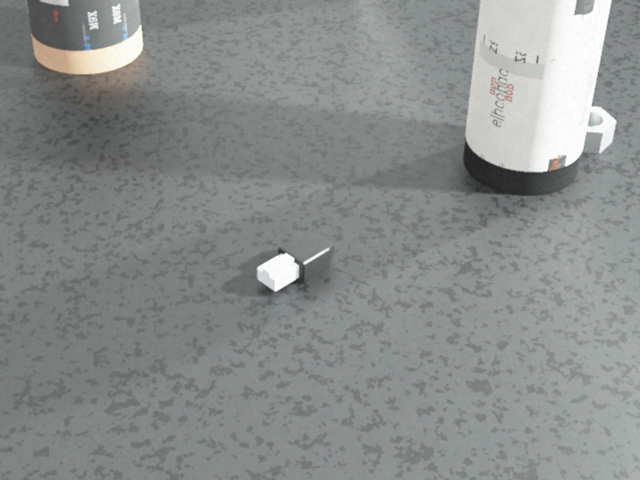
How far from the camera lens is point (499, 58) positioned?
0.530m

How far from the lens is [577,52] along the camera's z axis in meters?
0.521

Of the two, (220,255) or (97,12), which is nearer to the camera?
(220,255)

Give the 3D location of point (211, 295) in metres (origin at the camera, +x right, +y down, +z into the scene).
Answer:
(-0.049, 0.025, 0.503)

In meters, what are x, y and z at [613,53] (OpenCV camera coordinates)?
(0.180, -0.114, 0.688)

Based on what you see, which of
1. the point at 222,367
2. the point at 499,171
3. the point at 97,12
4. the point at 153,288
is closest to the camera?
the point at 222,367

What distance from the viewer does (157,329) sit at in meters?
0.485

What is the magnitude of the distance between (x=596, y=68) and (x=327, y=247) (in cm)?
15.8

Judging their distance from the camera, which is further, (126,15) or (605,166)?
(126,15)

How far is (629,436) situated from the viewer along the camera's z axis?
1.446ft

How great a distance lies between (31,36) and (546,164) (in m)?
0.333

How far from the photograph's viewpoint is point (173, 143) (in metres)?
0.601

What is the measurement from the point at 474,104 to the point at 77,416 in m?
0.250

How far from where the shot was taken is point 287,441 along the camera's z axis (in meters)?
0.436

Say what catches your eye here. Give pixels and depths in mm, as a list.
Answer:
- plug [297, 260]: 505 mm

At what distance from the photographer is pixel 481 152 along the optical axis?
22.30 inches

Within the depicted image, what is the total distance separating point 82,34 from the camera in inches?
25.28

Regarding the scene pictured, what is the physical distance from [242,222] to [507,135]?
0.136 meters
